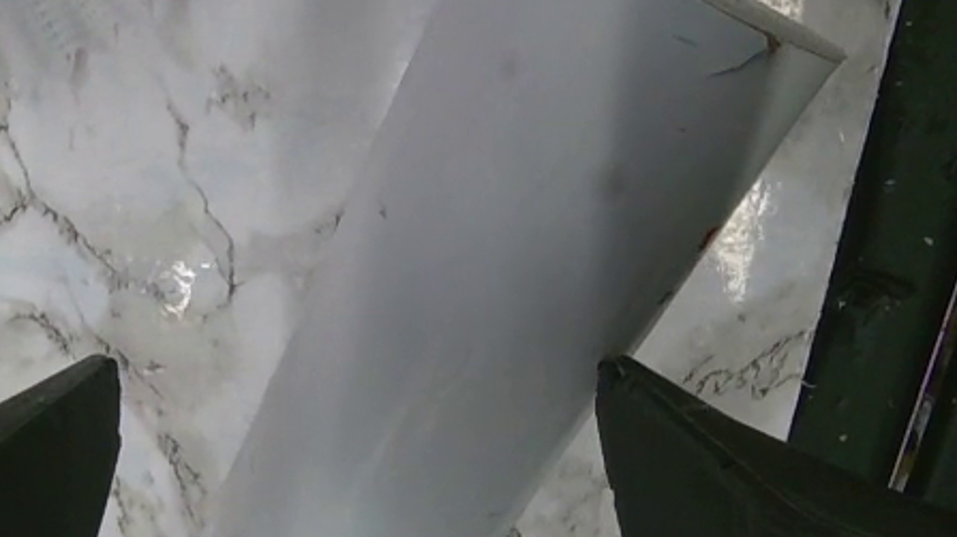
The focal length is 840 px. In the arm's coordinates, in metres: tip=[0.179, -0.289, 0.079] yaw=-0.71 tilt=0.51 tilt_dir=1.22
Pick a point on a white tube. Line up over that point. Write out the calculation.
White tube: at (499, 343)
Spot straight below the gripper: (362, 369)
Gap right in the image ≈ 0.025 m
Gap up in the image ≈ 0.009 m
Image right, in the arm's axes = (cos(yaw), sin(yaw)) = (cos(-0.71), sin(-0.71)) = (0.758, -0.652)
Image up, in the arm's axes = (-sin(yaw), cos(yaw)) = (0.652, 0.758)
Move = gap right × image right + gap up × image up = 0.025 × (0.758, -0.652) + 0.009 × (0.652, 0.758) = (0.025, -0.009) m
Goal = tip + move = (0.179, -0.289) + (0.025, -0.009) = (0.204, -0.298) m
Distance to move = √(0.025² + (-0.009)²) = 0.027 m
Already lined up (within 0.02 m)? 0.027 ≥ 0.02, so no
